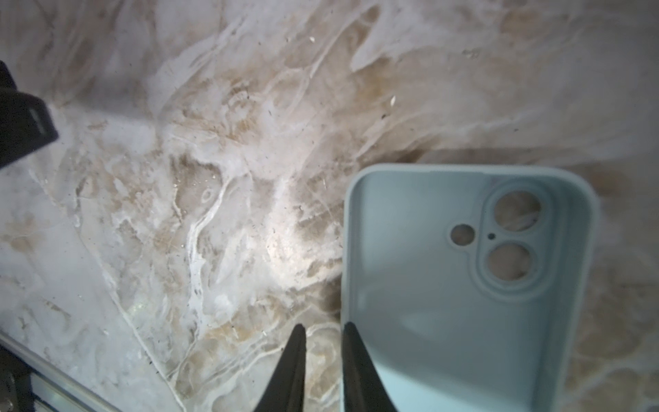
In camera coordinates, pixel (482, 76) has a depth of 8 cm.
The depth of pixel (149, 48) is 12 cm.
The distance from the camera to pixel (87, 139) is 14 cm.
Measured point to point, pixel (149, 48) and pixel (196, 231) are 9 cm apart.
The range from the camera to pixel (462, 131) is 8 cm.
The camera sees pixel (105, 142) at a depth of 14 cm.
